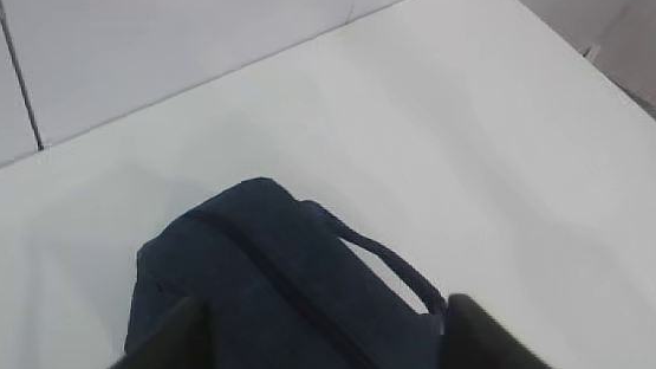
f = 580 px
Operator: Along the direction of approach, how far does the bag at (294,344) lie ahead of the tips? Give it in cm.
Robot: ~19.1 cm
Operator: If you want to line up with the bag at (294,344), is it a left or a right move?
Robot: left
